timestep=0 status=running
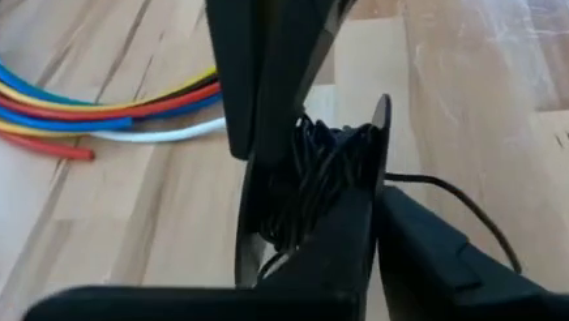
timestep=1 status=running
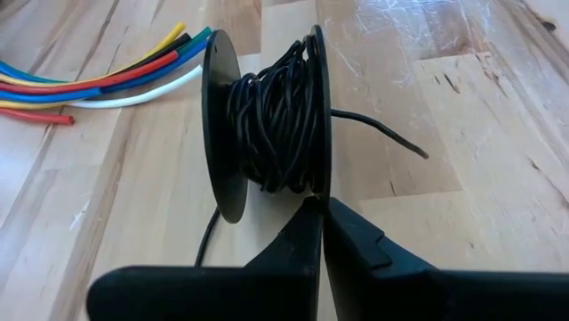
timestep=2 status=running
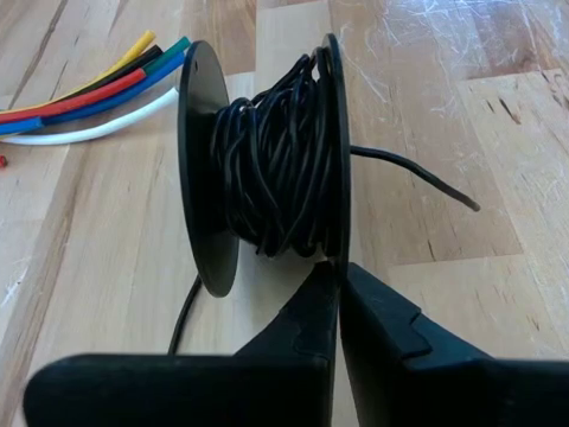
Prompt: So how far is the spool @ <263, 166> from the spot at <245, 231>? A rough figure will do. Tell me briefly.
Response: Close to 2 cm.

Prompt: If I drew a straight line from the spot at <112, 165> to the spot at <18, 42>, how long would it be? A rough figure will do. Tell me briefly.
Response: Estimated: 14 cm.

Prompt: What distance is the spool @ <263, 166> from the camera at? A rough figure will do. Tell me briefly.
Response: That's 10 cm.

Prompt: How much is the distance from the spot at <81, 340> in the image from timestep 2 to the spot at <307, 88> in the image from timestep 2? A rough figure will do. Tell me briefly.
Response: About 11 cm, straight-line.

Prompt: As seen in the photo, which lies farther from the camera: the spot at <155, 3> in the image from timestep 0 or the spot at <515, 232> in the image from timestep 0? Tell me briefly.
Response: It's the spot at <155, 3> in the image from timestep 0.

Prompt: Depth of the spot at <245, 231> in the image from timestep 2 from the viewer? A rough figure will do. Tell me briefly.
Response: That's 11 cm.

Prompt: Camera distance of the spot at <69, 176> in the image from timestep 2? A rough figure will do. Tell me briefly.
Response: Close to 17 cm.

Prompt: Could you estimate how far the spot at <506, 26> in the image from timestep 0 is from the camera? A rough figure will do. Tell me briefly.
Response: It's roughly 22 cm from the lens.

